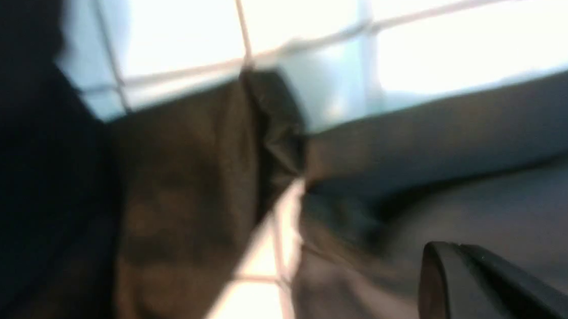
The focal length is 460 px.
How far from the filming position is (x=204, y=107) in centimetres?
15.7

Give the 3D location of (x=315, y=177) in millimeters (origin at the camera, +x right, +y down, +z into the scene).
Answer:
(10, 6, 150)

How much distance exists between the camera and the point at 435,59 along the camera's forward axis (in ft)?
0.484

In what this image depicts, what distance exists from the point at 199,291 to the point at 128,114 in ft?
0.229

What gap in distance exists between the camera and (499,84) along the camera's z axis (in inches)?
5.86

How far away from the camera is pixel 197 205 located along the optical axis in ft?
0.533

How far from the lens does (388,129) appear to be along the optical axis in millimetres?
145

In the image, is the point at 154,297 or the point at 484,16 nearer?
the point at 484,16

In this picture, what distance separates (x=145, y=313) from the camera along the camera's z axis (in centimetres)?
17.2

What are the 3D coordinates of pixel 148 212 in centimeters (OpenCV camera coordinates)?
(-4.9, 1.9, 16.5)

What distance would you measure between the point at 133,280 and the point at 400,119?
110mm

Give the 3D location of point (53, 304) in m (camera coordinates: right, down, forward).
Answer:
(-0.075, 0.047, 0.151)

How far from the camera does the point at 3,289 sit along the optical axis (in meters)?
0.135

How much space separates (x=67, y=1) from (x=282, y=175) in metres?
0.089

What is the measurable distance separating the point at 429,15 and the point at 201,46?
0.238 feet

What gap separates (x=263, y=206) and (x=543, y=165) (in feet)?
0.298

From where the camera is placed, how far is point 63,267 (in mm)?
153

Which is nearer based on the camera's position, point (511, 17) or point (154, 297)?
point (511, 17)

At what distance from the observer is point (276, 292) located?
17.8 cm

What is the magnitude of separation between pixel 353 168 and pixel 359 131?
12mm

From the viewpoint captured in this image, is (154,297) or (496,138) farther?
(154,297)
